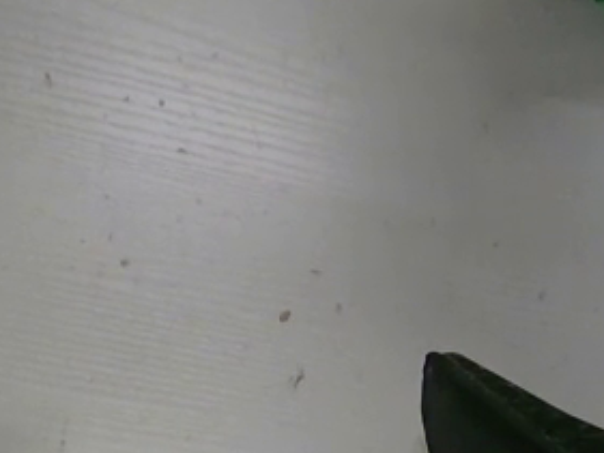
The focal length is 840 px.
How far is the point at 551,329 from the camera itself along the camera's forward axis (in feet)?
1.320

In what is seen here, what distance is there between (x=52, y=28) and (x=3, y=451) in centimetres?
15.6

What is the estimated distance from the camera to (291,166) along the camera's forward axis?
1.132 feet

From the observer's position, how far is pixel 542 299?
1.312ft

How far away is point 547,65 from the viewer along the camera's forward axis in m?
0.401

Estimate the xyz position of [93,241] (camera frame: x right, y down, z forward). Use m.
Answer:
(-0.078, 0.006, 0.309)

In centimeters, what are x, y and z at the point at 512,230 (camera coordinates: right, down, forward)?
(9.3, 0.3, 39.3)

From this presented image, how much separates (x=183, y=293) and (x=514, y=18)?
195mm

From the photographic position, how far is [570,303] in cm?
40.7

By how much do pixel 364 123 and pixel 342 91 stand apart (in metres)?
0.016

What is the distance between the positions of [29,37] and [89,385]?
130mm

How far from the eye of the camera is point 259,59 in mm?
339

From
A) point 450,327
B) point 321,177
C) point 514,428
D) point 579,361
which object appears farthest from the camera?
point 579,361

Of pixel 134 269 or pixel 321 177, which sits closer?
pixel 134 269

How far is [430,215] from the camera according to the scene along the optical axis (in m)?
0.374

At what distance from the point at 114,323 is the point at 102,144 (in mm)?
67

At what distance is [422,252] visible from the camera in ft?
1.219

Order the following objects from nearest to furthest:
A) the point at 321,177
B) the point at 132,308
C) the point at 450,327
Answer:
1. the point at 132,308
2. the point at 321,177
3. the point at 450,327

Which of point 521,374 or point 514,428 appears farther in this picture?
point 521,374

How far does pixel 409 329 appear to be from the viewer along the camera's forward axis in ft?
1.210

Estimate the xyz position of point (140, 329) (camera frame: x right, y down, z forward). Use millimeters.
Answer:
(-62, 40, 317)

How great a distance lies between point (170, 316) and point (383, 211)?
10.3 cm
